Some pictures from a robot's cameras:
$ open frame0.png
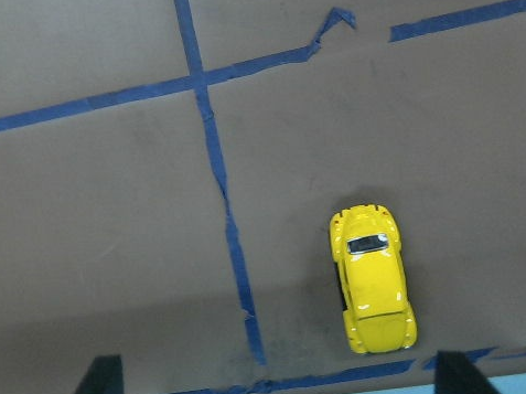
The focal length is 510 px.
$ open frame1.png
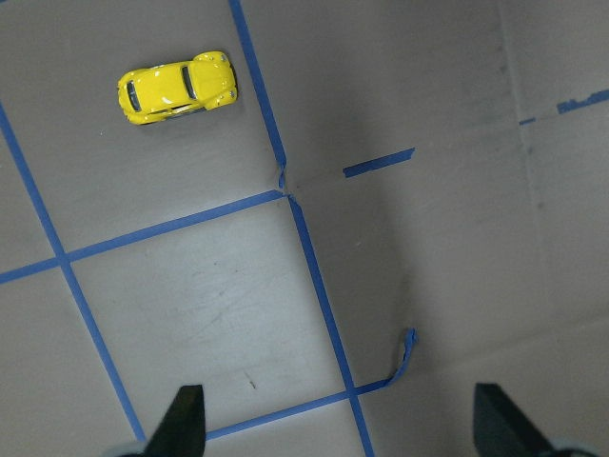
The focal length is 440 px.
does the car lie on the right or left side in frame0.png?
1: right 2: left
1: right
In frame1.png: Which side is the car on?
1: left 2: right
1: left
